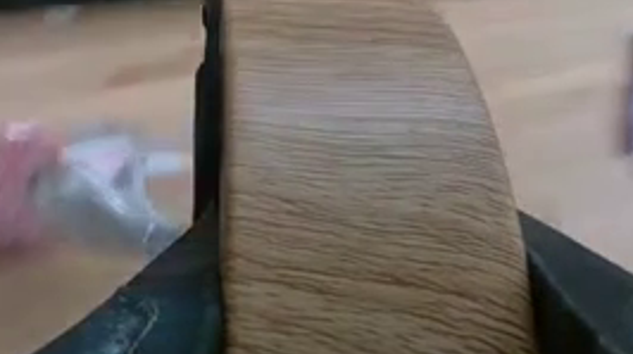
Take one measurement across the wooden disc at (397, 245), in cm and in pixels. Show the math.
Physical span ≈ 3.5 cm
Opposite edges: (222, 245), (522, 245)
Apparent span = 522 - 222 = 300 px
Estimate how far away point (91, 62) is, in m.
0.448
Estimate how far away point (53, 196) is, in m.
0.375
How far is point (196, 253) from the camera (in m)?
0.093
